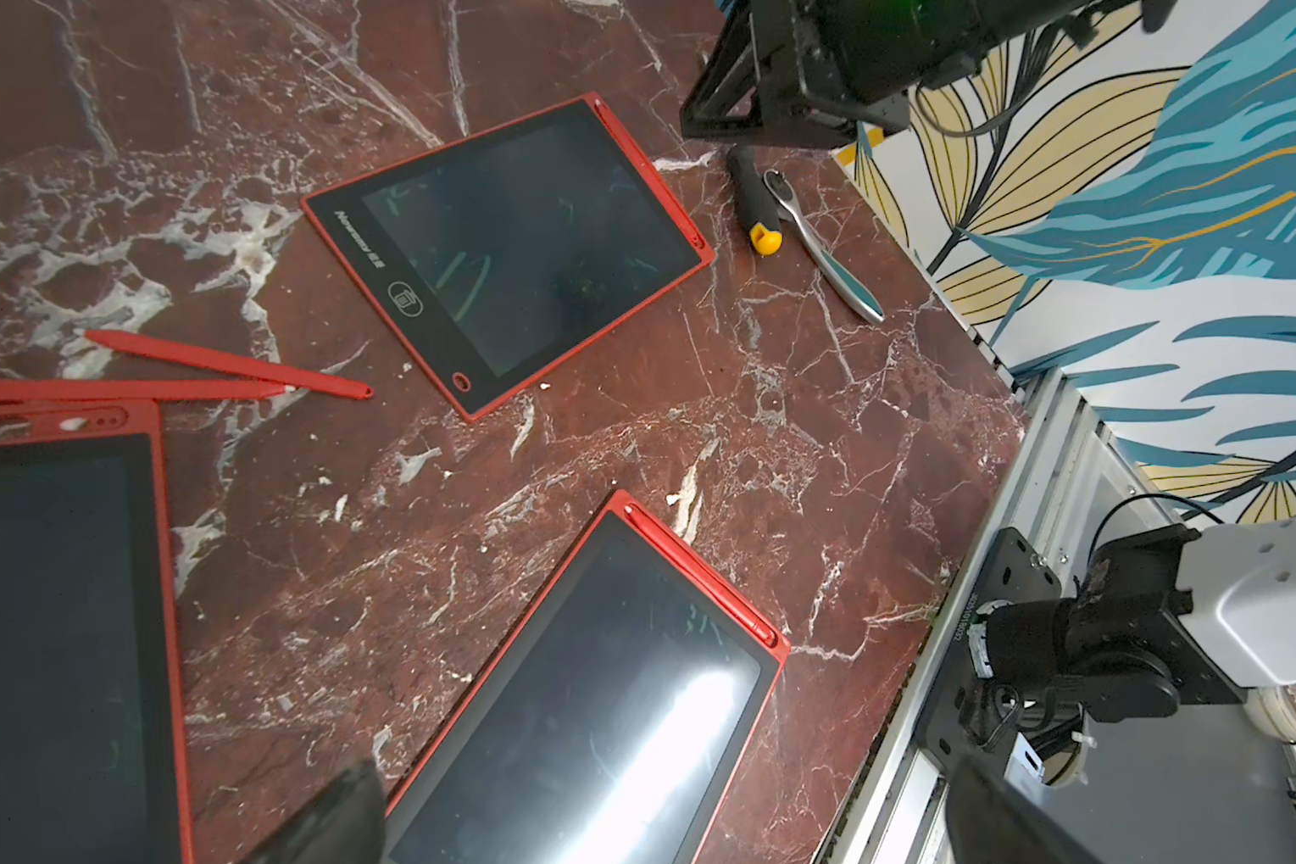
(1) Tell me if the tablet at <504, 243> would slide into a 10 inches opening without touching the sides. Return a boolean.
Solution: True
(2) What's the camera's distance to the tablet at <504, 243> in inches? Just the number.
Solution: 13.8
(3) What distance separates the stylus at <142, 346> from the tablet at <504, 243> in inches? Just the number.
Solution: 7.2
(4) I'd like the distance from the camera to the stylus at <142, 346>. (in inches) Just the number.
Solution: 10.1
